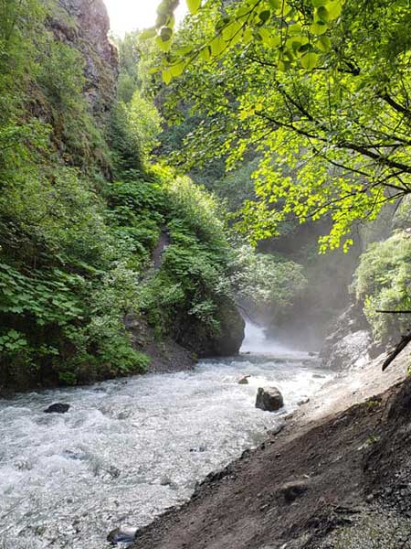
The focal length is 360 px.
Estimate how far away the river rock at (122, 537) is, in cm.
300.0
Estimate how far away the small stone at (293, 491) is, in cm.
257.8
